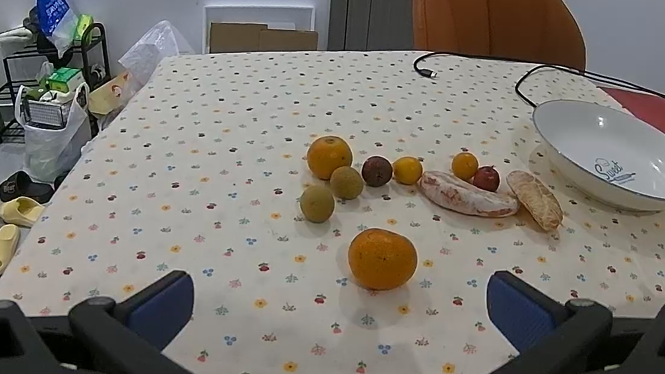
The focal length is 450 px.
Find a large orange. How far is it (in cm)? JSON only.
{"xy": [382, 259], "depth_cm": 27.3}
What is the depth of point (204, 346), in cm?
23.7
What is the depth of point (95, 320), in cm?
8.0
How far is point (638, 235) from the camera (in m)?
0.346
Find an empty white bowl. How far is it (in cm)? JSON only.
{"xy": [615, 155], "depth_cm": 45.9}
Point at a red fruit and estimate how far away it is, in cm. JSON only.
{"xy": [486, 177], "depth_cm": 38.3}
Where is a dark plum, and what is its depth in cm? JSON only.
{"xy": [378, 170], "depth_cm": 37.9}
